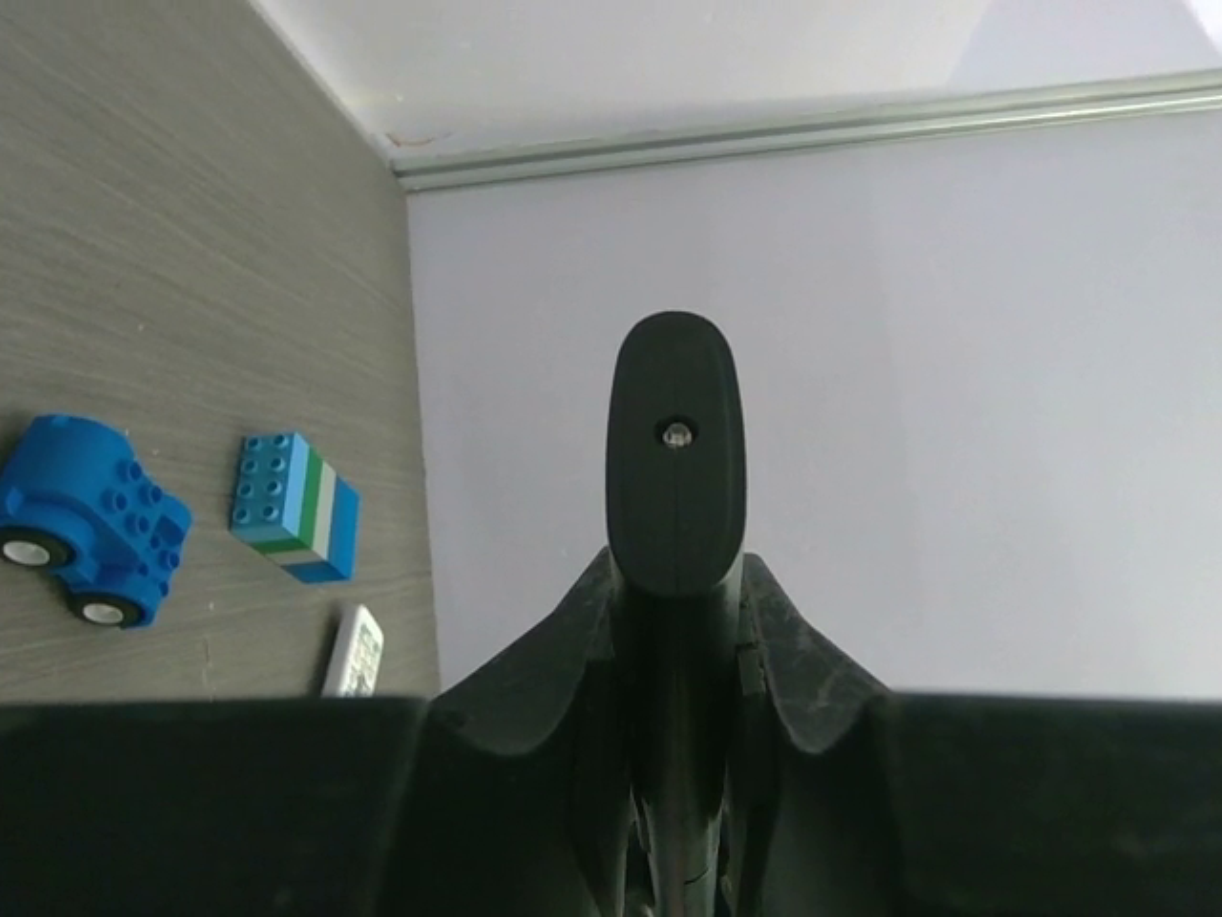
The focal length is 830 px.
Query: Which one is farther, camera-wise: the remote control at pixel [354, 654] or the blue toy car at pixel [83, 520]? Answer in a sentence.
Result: From the camera's viewpoint, the farther of the remote control at pixel [354, 654] and the blue toy car at pixel [83, 520] is the remote control.
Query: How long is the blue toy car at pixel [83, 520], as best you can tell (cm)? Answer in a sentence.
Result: Lengthwise, the blue toy car at pixel [83, 520] comes in at around 9.1cm.
